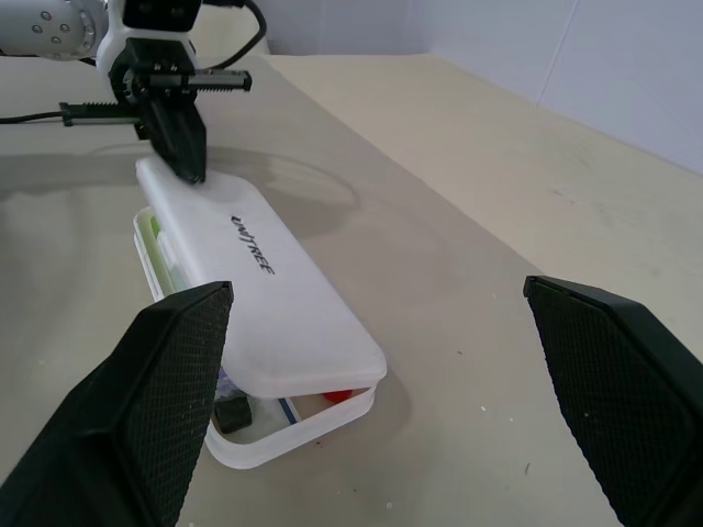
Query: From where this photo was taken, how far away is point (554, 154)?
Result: About 0.577 meters from the camera.
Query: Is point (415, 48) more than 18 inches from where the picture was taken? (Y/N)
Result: Y
